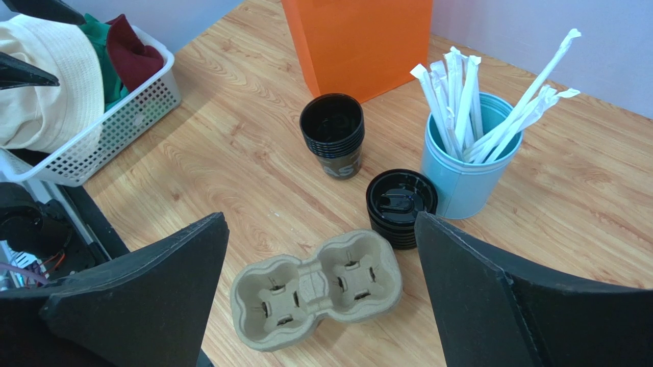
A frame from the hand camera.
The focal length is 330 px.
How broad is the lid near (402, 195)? 3.5 inches
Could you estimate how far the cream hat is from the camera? 21.2 inches
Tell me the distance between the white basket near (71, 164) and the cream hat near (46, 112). 4.1 inches
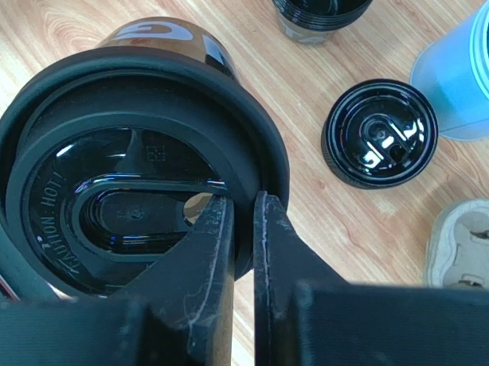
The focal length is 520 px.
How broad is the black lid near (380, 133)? 3.6 inches
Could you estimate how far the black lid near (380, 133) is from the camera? 16.9 inches
